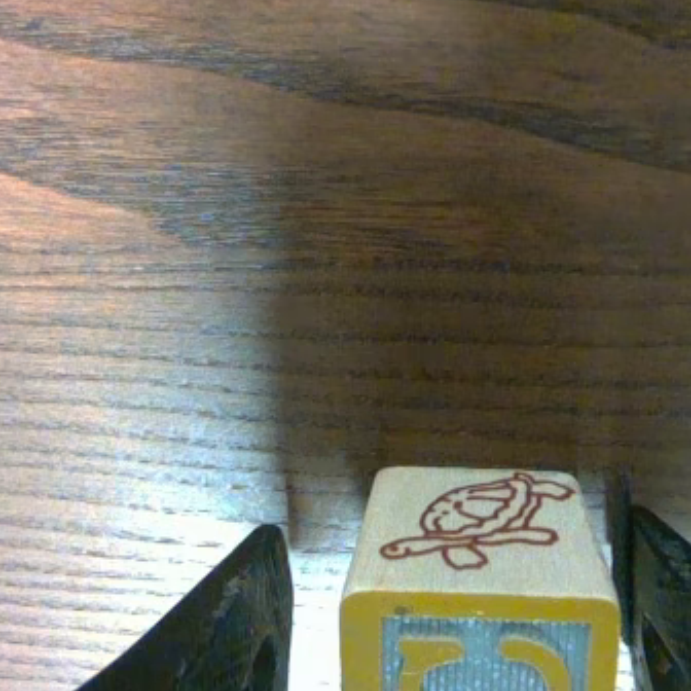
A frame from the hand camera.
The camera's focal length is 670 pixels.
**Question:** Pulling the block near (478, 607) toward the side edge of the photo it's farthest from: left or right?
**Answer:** left

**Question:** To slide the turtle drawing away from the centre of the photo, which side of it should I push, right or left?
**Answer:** left

